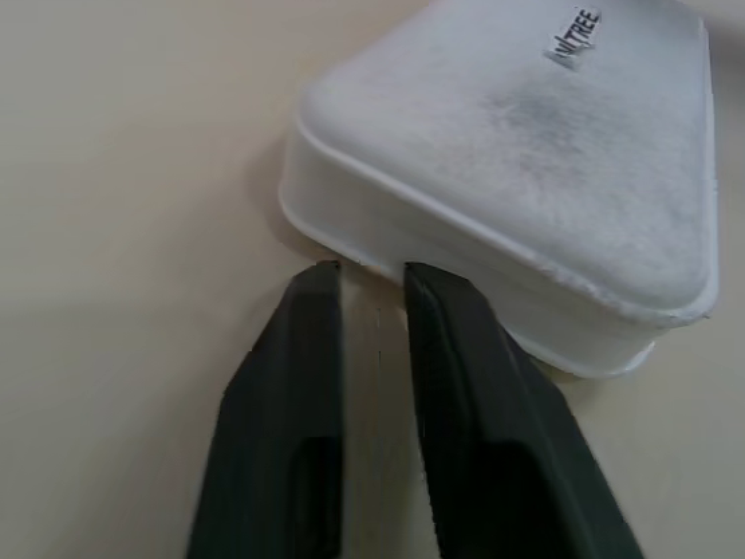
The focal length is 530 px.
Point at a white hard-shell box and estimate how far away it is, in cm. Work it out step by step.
Location: (517, 142)
Edge pixels: (363, 51), (715, 236)
Apparent size = sqrt((715 - 363)^2 + (236 - 51)^2) = 398 px
Actual size: about 8.0 cm
Distance = focal length * actual size / apparent size = 530 * 8.0 / 398 = 10.7 cm
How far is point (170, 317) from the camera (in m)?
0.098
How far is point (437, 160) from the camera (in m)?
0.094
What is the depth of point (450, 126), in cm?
10.2
